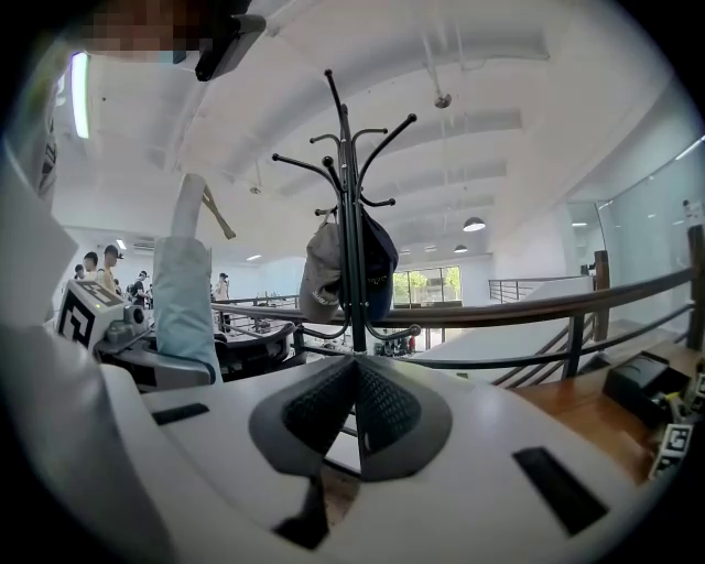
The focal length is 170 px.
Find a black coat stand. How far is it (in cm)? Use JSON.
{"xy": [346, 181], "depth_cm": 37.3}
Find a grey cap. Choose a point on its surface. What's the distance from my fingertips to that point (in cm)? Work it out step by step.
Where the fingertips would meet: at (343, 356), depth ≈ 10.7 cm
Grey cap: at (316, 294), depth ≈ 39.7 cm
Forward = object depth - fingertip depth = 39.7 - 10.7 = 29.0 cm
Right of the fingertips ≈ -8.4 cm
Down from the fingertips ≈ -1.3 cm
Straight-line distance = √(forward² + right² + down²) = √(29.0² + (-8.4)² + (-1.3)²) = 30.2 cm
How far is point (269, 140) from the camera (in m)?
2.14
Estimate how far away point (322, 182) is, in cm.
342.7
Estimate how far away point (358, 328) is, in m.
0.37
